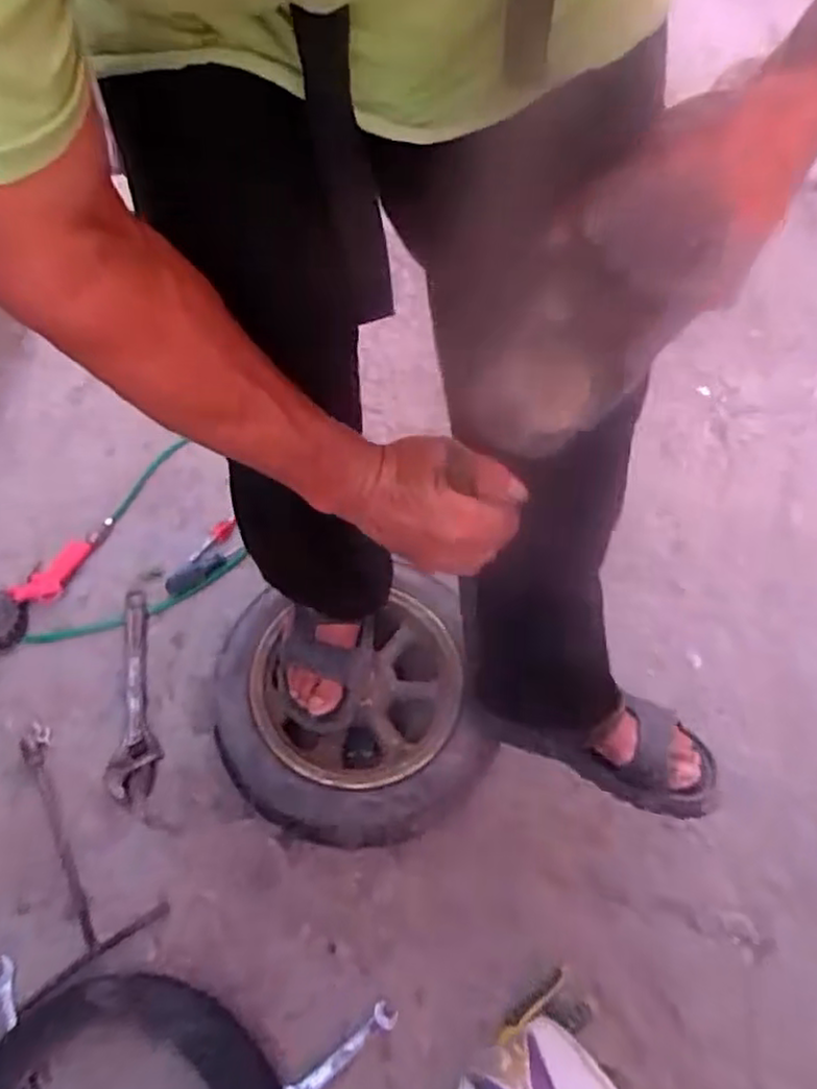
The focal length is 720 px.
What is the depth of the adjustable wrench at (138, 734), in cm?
100.1
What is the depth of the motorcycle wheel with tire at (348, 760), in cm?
95.5
